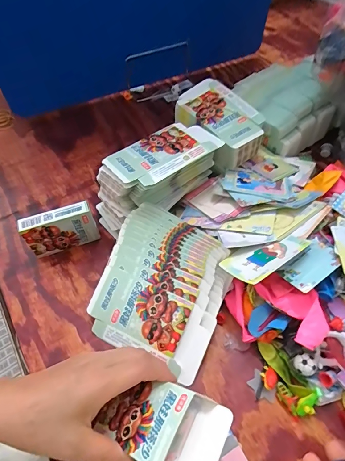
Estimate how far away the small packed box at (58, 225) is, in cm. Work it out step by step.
Endpoints: (23, 239), (94, 218)
Actual size ≈ 10.2 cm
Size in the image = √((94 - 23)² + (239 - 218)²) = 74 px
Focal length ≈ 310 px
Depth = focal length · actual size / size in the image = 310 · 10.2 / 74 = 42.7 cm
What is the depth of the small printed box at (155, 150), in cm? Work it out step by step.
Endpoints: (117, 177), (207, 131)
Actual size ≈ 13.6 cm
Size in the image = √((207 - 117)² + (177 - 131)²) = 101 px
Depth = focal length · actual size / size in the image = 310 · 13.6 / 101 = 41.7 cm
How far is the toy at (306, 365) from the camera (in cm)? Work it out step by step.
Endpoints: (296, 355), (314, 374)
Actual size ≈ 2.8 cm
Size in the image = √((314 - 296)² + (374 - 355)²) = 26 px
Depth = focal length · actual size / size in the image = 310 · 2.8 / 26 = 33.4 cm
